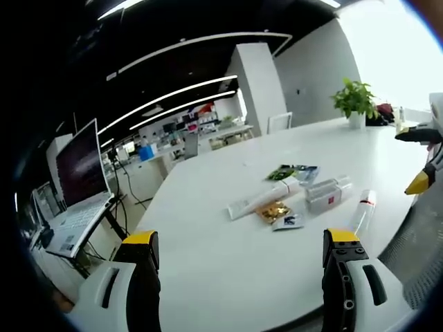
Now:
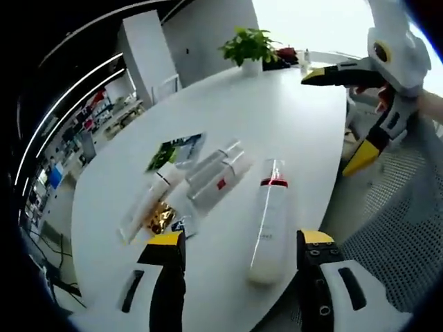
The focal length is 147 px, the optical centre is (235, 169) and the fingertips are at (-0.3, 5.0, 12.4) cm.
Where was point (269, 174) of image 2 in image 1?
[365, 198]
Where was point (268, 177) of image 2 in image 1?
[365, 199]
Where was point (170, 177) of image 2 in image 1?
[290, 187]
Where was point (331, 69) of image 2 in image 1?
[412, 128]
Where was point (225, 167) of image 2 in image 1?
[337, 190]
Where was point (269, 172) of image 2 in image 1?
[366, 197]
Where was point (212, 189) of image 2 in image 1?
[325, 201]
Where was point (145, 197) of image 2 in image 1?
[267, 192]
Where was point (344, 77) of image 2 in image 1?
[420, 135]
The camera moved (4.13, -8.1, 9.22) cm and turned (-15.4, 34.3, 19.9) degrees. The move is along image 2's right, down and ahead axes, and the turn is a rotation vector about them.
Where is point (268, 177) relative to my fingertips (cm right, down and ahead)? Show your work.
Match in image 1: (365, 199)
Lens distortion: large, but it has little effect on this depth
Corrected for the turn = (365, 199) rotated by (15.4, -34.3, -19.9) degrees = (251, 134)
Disparity in y = 134 − 177 = -43 px
Pixels from centre = 134 − 169 = -35 px
Depth = (focal length × move down − pixels from centre × move ahead) / disparity = (147 × (-8.1) − (-35) × 9.22) / (-43) = (-1190.7 − (-322.7)) / (-43) = -868 / (-43) = 20.2 cm
Right of the camera = (x − centre x) × depth / focal length = (268 − 235) × 20.2 / 147 = 4.5 cm
Down from the camera = (y − centre y) × depth / focal length = (177 − 169) × 20.2 / 147 = 1.1 cm
From the fingertips = (right, down, depth) − fingertips = (4.5, 1.1, 20.2) − (-0.3, 5.0, 12.4) = (4.8, -3.9, 7.8) cm
Between the fingers? no
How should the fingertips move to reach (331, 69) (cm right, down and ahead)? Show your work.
Match in image 1: (412, 128)
Lens distortion: too large to triangulate
Depth by eye ≈ 15.2 cm
Right of the camera ≈ 15.1 cm
Down from the camera ≈ -15.7 cm
From the fingertips = (right, down, depth) − fingertips = (15.1, -15.7, 15.2) − (-0.3, 5.0, 12.4) = (15.4, -20.7, 2.8) cm
Between the fingers? no
